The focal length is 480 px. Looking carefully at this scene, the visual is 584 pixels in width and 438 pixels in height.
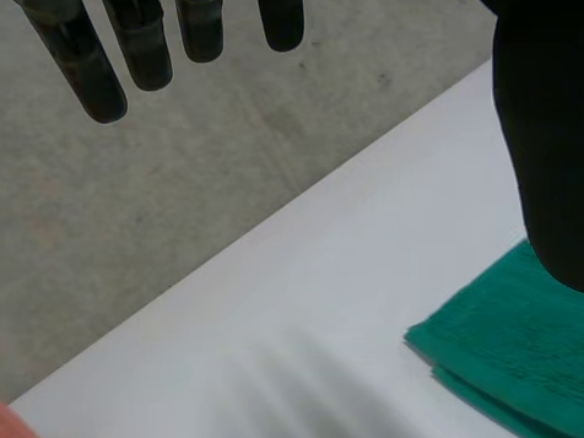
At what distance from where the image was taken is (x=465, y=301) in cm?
31.2

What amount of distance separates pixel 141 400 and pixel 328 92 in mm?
489

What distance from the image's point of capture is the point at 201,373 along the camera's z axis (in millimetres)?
412

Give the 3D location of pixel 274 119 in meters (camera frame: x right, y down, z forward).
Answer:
(-0.025, -0.141, 0.686)

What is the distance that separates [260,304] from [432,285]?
0.181 metres

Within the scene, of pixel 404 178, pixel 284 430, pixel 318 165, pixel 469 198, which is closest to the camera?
pixel 284 430

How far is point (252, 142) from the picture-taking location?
2.227 ft

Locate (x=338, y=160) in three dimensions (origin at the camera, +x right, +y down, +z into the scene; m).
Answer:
(0.070, -0.089, 0.734)

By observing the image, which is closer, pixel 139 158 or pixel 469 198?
pixel 469 198

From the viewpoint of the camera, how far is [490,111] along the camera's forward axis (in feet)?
1.934

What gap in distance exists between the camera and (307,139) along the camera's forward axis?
2.332 ft

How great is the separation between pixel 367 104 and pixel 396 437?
573mm

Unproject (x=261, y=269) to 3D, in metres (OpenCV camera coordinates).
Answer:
(-0.034, 0.057, 0.541)

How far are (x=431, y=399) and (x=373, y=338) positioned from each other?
7.6 cm

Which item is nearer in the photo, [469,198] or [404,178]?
[469,198]

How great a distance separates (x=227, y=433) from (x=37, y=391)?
38.0 cm

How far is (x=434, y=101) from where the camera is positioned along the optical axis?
768mm

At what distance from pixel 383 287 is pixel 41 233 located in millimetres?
435

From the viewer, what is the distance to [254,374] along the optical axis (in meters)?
0.369

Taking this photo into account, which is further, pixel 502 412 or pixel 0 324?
pixel 0 324

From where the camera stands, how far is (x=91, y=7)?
1.895 ft

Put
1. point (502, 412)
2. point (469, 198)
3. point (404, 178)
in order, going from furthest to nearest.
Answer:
point (404, 178) > point (469, 198) > point (502, 412)

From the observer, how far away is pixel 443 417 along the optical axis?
0.246 metres
